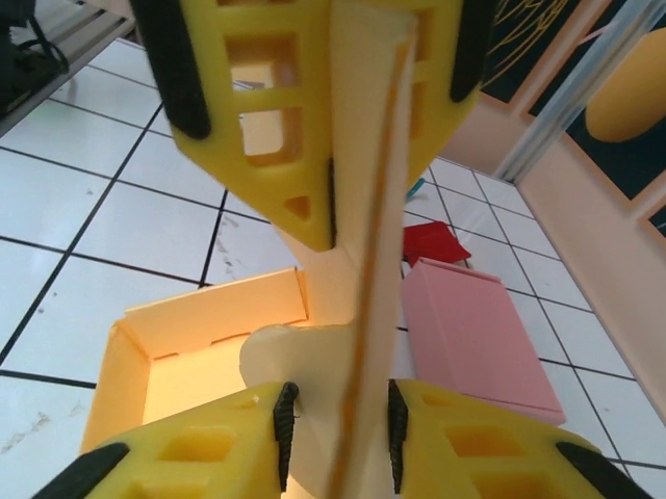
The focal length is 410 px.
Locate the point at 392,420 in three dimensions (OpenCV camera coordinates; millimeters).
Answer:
(13, 35, 86)

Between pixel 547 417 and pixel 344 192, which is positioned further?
pixel 547 417

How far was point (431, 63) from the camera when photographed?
0.218 feet

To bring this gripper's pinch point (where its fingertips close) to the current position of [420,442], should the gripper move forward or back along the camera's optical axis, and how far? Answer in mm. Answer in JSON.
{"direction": "back", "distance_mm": 27}

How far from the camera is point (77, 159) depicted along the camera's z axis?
14.89 inches

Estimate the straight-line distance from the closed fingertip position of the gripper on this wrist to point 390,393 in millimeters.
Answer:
12

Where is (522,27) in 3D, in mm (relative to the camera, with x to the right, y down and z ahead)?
(304, -363, 651)

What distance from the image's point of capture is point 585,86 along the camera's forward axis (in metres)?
0.696

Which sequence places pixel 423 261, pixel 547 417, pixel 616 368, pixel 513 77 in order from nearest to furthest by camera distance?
pixel 547 417 → pixel 423 261 → pixel 616 368 → pixel 513 77

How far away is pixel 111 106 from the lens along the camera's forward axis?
455 millimetres

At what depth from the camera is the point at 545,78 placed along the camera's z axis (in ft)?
2.328

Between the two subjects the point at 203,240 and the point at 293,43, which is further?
the point at 203,240

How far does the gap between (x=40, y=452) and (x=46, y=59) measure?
0.424 meters

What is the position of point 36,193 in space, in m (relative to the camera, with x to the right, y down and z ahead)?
(-0.243, -0.049, 0.334)

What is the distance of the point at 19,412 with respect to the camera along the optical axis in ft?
0.740

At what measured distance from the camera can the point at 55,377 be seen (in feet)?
0.803

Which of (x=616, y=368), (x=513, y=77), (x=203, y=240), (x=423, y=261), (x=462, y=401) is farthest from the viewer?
(x=513, y=77)

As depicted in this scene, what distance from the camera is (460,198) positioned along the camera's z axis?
0.639 meters

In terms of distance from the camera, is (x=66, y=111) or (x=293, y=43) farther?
(x=66, y=111)

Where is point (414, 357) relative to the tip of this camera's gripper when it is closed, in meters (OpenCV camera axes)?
(0.071, 0.058, 0.273)

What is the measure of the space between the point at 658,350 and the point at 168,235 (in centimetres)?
57.5

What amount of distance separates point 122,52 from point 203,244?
0.363m

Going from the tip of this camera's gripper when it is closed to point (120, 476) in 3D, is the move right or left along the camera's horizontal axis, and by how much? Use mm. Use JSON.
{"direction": "left", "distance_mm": 32}

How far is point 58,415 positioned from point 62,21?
0.542 meters

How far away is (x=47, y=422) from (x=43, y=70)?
38.5 centimetres

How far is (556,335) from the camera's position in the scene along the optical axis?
48.0 cm

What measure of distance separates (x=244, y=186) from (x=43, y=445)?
235 mm
